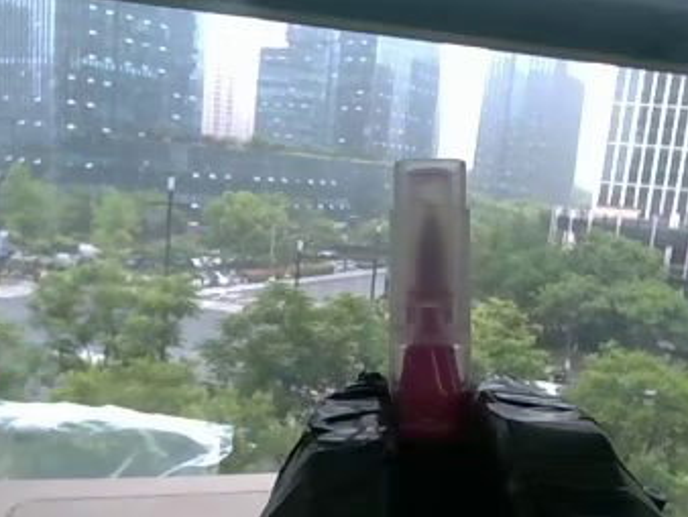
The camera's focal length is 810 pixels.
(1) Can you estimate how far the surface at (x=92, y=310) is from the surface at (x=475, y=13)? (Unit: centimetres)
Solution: 58.4
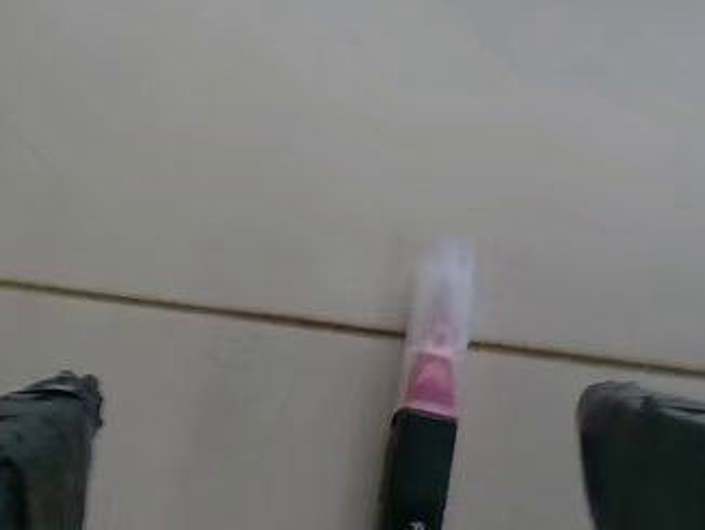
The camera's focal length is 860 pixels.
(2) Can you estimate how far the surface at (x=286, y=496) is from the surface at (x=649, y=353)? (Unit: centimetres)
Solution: 8.5
